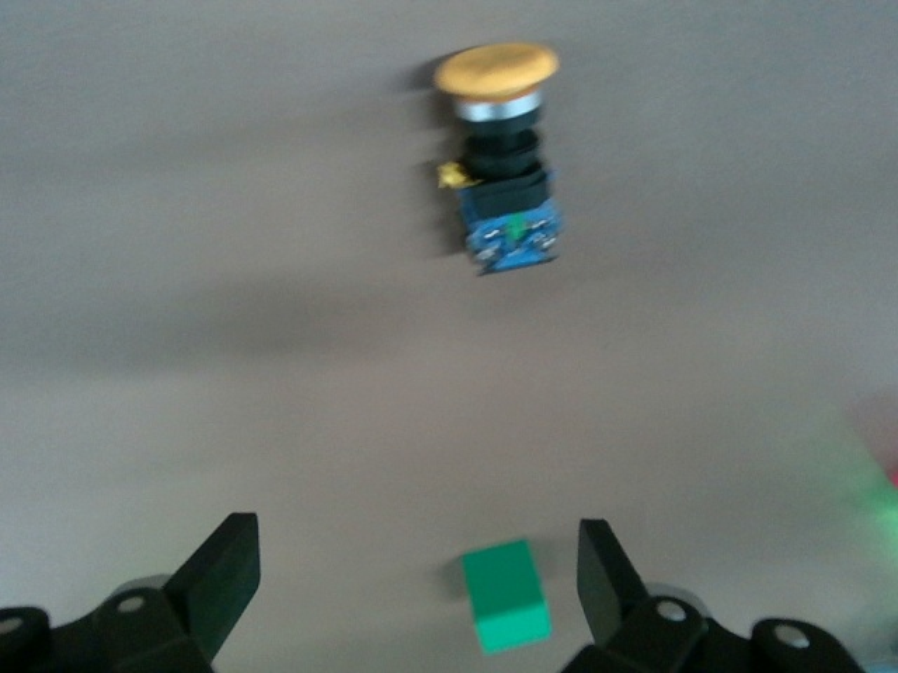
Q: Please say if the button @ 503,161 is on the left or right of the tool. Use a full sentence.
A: The side of the gripper that the button @ 503,161 is on is the right.
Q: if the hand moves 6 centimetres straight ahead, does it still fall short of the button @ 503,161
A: nope
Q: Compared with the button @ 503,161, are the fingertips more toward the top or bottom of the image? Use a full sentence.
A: The fingertips are nearer the bottom of the image than the button @ 503,161.
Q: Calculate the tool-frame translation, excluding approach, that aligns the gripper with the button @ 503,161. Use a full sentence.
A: The in-plane displacement from the gripper axis to the button @ 503,161 amounts to 2.8 centimetres to the right and 12.3 centimetres up.
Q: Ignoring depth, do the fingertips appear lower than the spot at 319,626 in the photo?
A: Nope.
